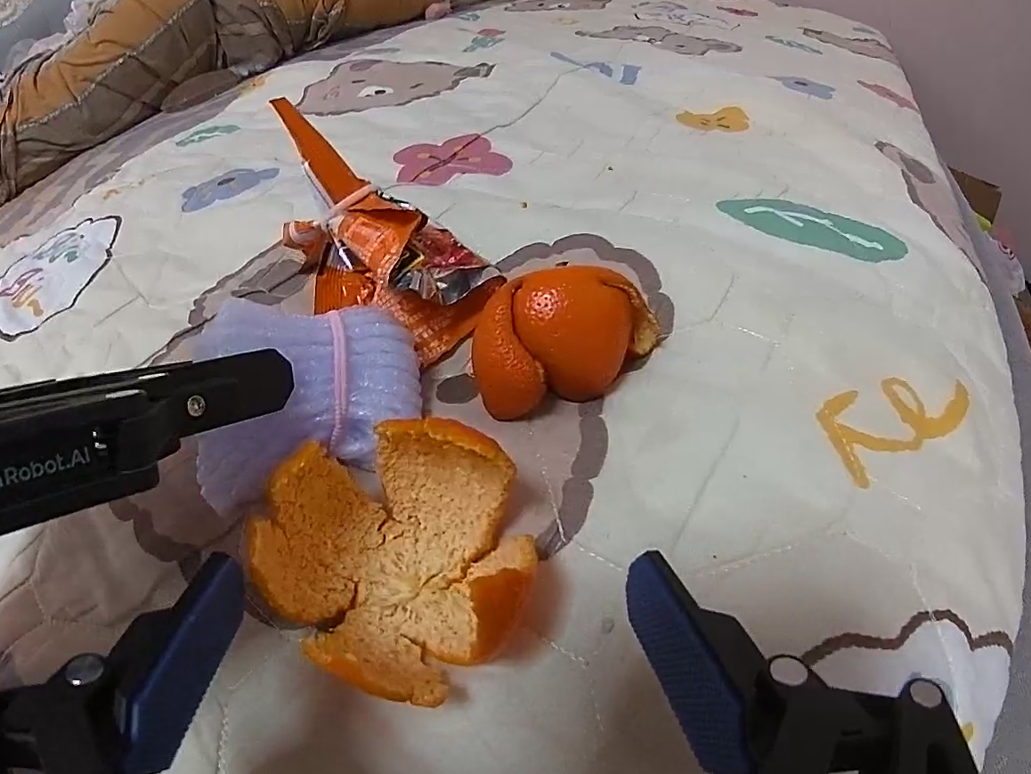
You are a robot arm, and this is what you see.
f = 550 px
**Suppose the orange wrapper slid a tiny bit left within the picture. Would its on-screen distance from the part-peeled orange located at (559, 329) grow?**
Yes

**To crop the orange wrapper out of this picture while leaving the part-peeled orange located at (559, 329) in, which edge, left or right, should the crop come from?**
Left

